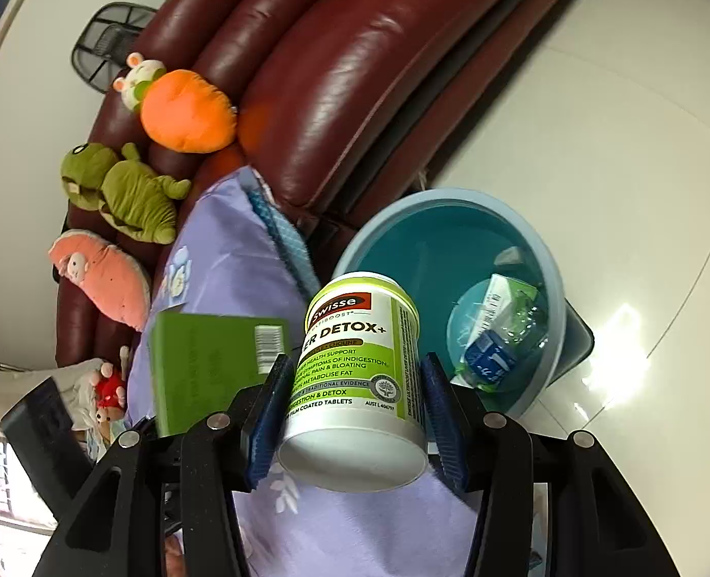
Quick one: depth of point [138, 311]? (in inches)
Point [138, 311] sits about 35.9 inches away.
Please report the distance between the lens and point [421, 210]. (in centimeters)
29.7 centimeters.
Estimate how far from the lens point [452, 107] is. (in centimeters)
Its depth is about 57.8 centimeters.
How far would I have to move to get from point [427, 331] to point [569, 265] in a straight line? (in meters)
Roughly 0.351 meters in a straight line.
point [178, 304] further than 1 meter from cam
nope
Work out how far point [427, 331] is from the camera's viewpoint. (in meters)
Estimated at 0.473 meters.
